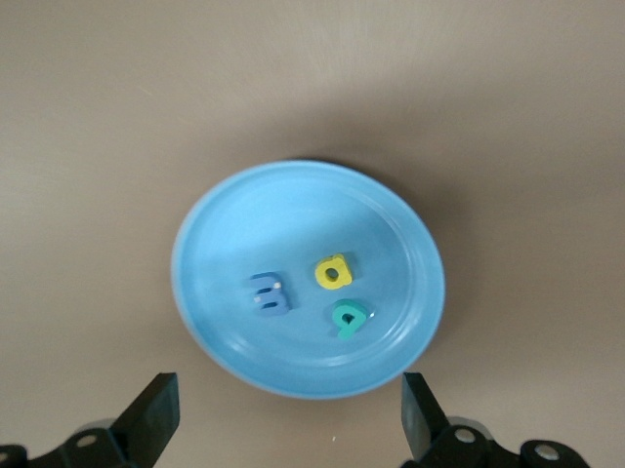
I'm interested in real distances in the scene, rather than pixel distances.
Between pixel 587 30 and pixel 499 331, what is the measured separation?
0.211 meters

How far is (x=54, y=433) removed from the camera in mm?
399

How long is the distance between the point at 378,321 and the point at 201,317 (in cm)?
13.9

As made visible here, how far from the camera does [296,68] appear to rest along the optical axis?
24.0cm

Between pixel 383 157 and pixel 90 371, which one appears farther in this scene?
pixel 90 371

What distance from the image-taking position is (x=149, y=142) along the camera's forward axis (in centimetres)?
26.8

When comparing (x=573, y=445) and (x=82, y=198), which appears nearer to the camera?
(x=82, y=198)

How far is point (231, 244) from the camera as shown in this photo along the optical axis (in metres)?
0.283

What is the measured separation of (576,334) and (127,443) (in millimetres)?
318

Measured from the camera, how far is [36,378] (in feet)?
1.214

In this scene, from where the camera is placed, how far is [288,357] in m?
0.317

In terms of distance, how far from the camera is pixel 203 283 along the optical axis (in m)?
0.291

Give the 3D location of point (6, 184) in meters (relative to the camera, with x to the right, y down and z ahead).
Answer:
(-0.240, -0.042, 0.291)

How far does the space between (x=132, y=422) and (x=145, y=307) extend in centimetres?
22.8

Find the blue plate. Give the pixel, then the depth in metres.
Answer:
(225, 244), 0.282 metres

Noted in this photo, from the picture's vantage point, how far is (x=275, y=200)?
0.872 feet

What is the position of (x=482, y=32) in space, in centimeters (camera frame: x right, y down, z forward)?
(9.9, -12.2, 22.3)

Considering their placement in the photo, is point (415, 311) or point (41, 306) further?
point (41, 306)
